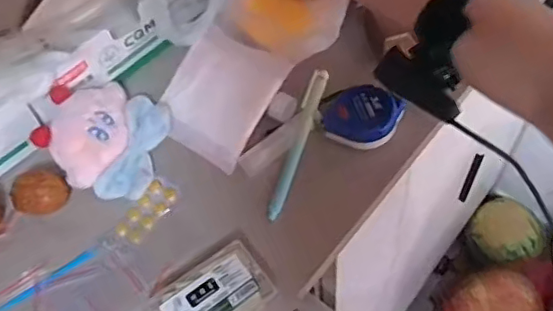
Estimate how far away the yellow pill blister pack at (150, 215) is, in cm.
45.5
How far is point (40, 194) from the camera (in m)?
0.431
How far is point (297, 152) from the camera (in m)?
0.474
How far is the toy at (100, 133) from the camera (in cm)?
46.9
